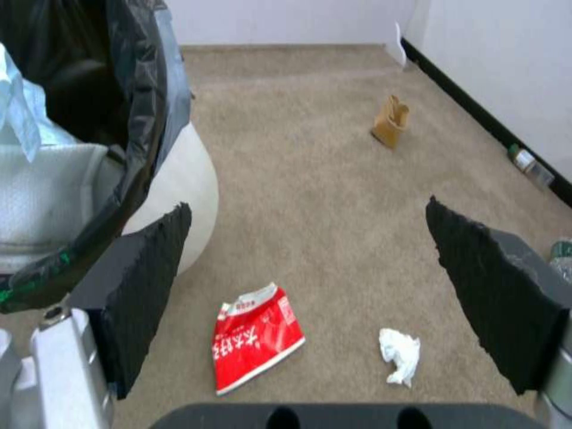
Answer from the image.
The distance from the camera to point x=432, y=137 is 1114 millimeters.
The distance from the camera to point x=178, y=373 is 451 millimeters.
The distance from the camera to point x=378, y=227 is 757 millimeters.
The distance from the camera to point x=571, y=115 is 1069 millimeters.
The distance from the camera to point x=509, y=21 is 1166 millimeters.
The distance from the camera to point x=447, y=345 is 614 millimeters.
